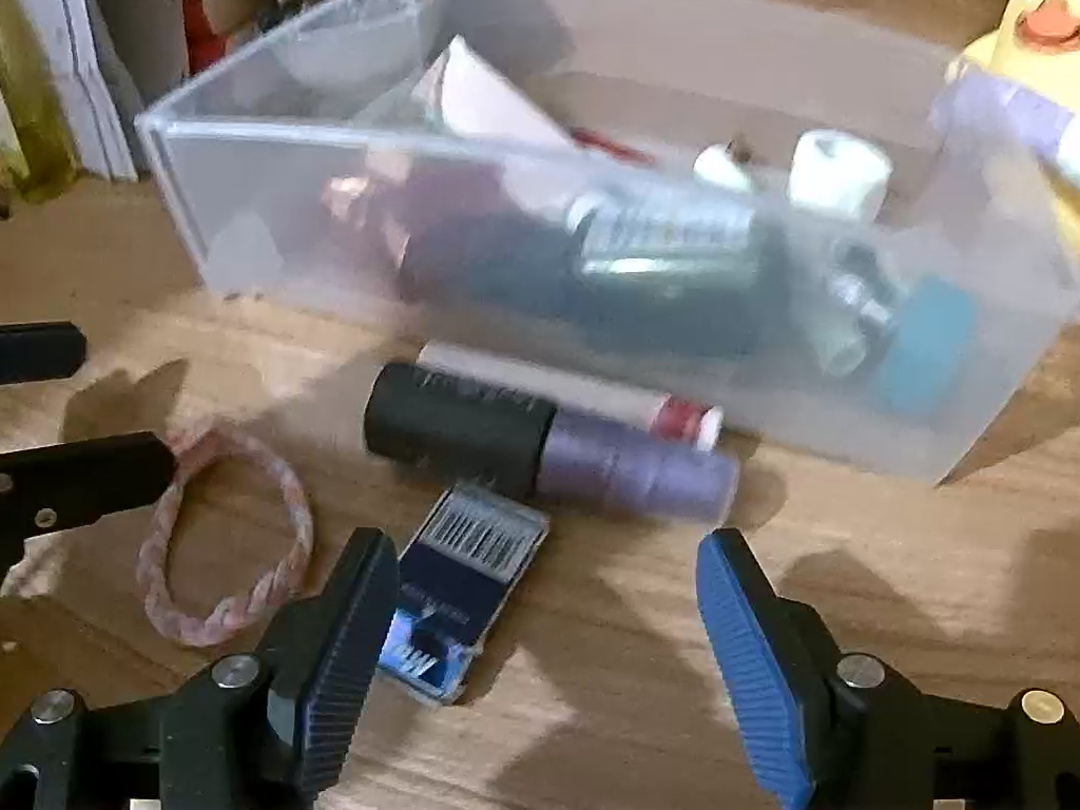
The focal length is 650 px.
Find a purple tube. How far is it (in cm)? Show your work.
Pixel: (603, 462)
Opposite edges: (544, 451), (737, 486)
Apparent size = √((737 - 544)² + (486 - 451)²) = 196 px
Actual size ≈ 4.6 cm
Distance from the camera = focal length · actual size / apparent size = 650 · 4.6 / 196 = 15.3 cm
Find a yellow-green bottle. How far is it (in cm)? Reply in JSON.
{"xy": [40, 167], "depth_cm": 28.7}
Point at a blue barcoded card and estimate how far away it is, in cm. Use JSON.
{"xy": [475, 547], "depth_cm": 14.7}
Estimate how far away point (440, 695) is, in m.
0.124
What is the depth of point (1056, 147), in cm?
15.9
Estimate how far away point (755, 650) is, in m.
0.084
